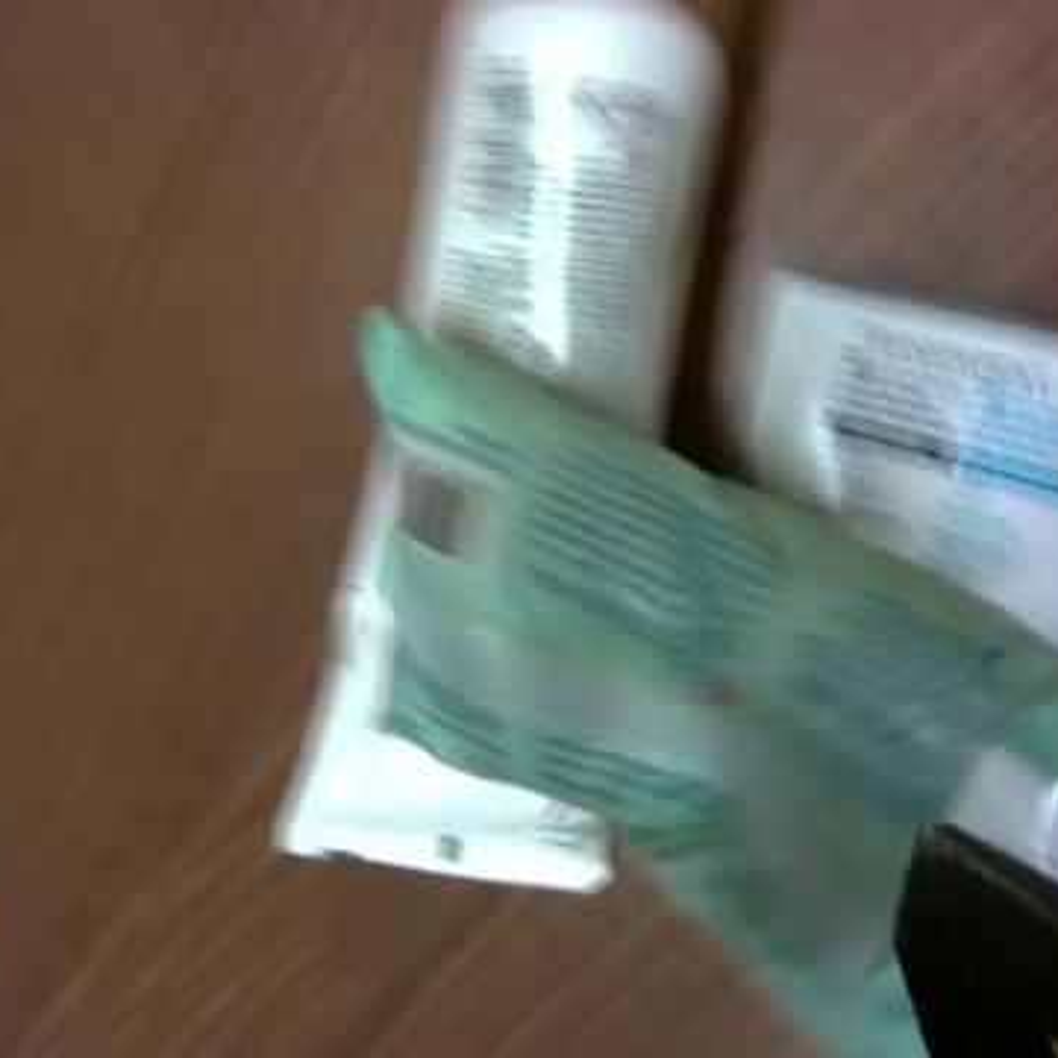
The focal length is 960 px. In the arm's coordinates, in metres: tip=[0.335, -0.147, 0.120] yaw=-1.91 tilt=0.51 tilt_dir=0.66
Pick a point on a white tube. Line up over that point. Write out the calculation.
White tube: pixel (574, 119)
Going straight down, the gripper lands at: (622, 667)
Offset right in the image ≈ -0.015 m
Offset up in the image ≈ 0.092 m
Image right, in the arm's axes = (cos(yaw), sin(yaw)) = (cos(-1.91), sin(-1.91)) = (-0.333, -0.943)
Image up, in the arm's axes = (-sin(yaw), cos(yaw)) = (0.943, -0.333)
Move = offset right · image right + offset up · image up = -0.015 · (-0.333, -0.943) + 0.092 · (0.943, -0.333) = (0.092, -0.016) m
New position = tip + move = (0.335, -0.147) + (0.092, -0.016) = (0.427, -0.163) m
Distance to move = √(0.092² + (-0.016)²) = 0.093 m
Lined up before the move (within 0.02 m)? 0.093 ≥ 0.02, so no
